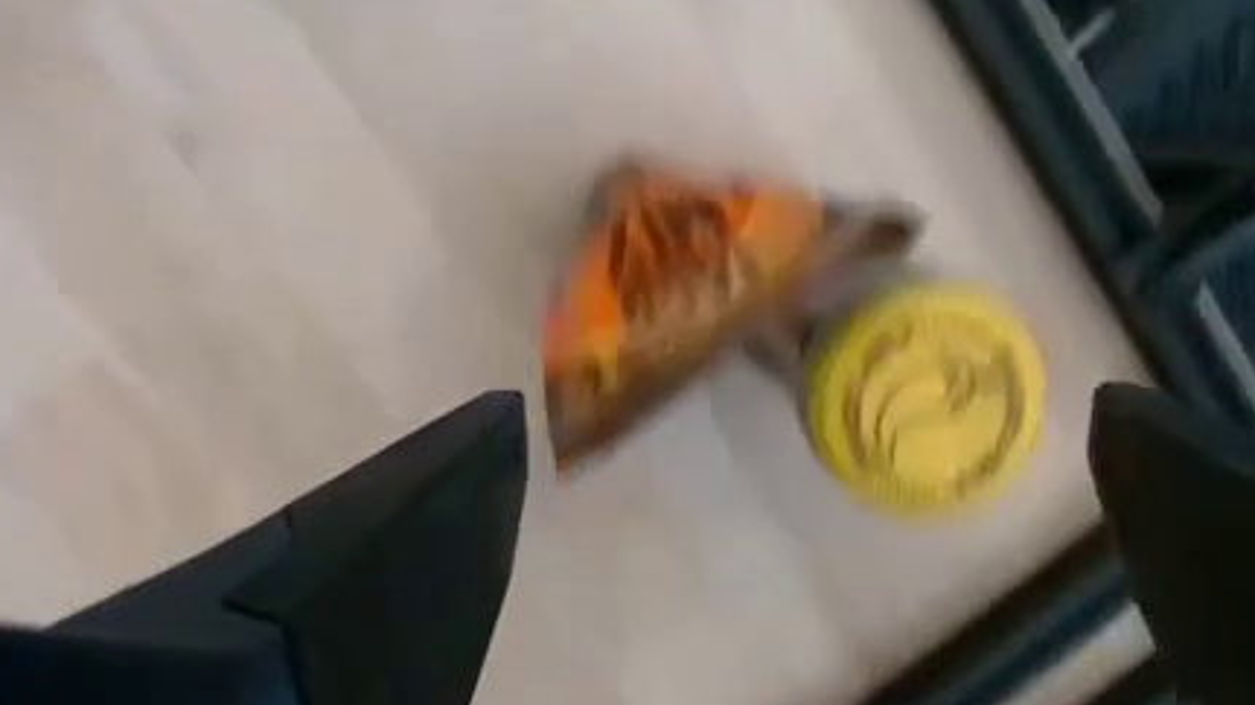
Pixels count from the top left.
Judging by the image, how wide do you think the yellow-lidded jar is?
4.9 cm
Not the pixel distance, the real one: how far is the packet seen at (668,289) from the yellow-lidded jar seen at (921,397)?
5.9 cm
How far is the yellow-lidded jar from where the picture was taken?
18.8 cm
